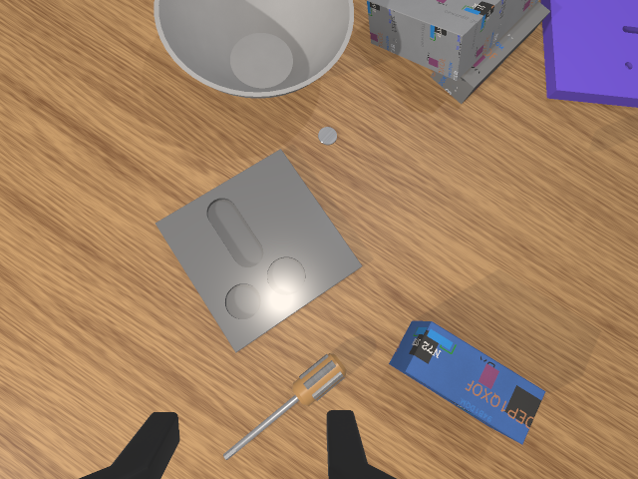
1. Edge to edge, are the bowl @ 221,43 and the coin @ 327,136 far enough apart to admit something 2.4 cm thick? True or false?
true
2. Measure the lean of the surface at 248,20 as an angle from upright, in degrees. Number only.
40
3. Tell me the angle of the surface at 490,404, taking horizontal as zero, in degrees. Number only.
0
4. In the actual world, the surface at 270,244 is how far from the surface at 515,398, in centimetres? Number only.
22.3
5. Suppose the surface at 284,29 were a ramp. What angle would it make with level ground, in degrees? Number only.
50
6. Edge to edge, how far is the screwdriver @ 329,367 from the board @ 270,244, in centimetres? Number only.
4.2
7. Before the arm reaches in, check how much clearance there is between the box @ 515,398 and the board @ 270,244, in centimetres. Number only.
6.4
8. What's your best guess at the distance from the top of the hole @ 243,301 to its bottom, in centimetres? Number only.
0.5
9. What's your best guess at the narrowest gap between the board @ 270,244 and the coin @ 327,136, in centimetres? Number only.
3.7
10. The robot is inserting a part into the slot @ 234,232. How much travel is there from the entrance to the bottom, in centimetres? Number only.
0.5
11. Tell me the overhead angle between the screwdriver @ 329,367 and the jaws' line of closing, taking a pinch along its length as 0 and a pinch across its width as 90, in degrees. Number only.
37
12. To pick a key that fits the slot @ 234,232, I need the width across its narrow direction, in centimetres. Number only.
2.6
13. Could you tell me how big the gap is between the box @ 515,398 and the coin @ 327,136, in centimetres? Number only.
17.8
